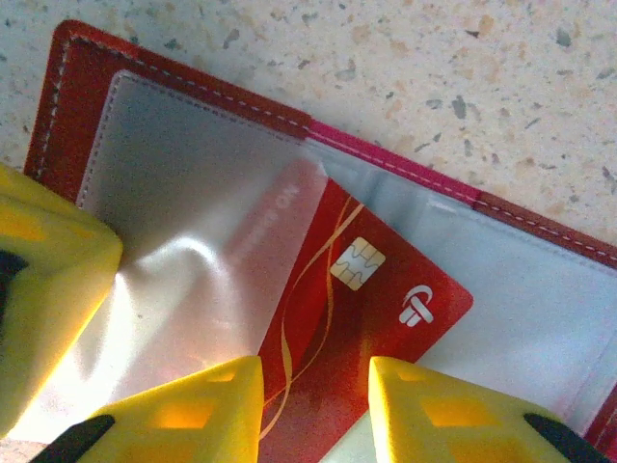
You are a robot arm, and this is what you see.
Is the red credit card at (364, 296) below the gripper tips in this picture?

Nope

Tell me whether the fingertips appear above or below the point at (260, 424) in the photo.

Above

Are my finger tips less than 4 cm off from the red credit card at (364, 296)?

Yep

